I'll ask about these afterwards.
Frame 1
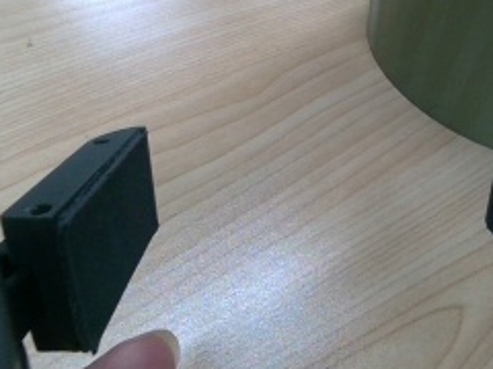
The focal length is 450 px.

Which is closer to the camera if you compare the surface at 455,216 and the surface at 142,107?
surface at 455,216
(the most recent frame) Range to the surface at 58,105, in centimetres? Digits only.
20.2
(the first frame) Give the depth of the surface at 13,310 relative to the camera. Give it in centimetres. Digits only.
7.4
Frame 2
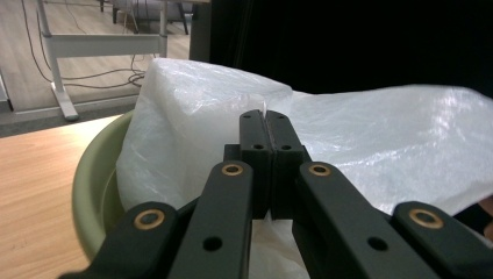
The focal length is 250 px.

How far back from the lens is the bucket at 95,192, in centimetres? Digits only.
15.3
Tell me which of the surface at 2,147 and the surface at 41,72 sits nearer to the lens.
surface at 2,147
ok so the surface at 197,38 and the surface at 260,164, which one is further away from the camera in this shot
surface at 197,38
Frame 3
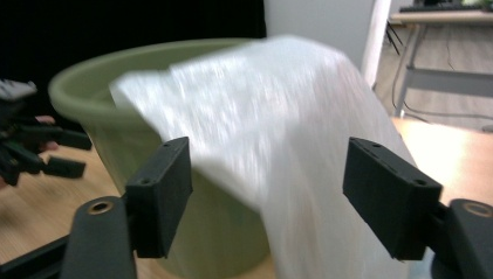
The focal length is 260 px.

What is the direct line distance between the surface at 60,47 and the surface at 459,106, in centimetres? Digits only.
259.6
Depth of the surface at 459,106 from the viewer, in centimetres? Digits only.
197.0
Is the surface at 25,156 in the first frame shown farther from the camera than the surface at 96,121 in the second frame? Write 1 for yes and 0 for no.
0
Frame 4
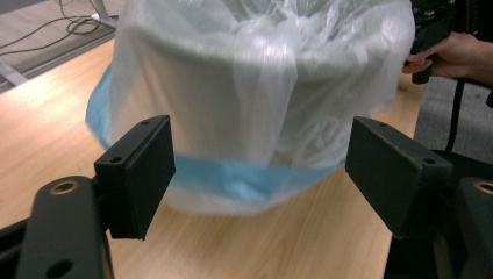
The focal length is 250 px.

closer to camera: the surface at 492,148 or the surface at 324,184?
surface at 324,184
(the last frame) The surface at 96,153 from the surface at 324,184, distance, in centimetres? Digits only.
30.4
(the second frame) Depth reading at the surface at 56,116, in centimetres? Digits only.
148.9
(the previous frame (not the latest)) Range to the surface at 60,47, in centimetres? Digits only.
102.9
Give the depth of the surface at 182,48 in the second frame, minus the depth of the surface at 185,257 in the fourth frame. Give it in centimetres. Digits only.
271.3
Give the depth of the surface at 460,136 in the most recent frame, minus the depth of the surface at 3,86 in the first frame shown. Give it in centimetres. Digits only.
108.5
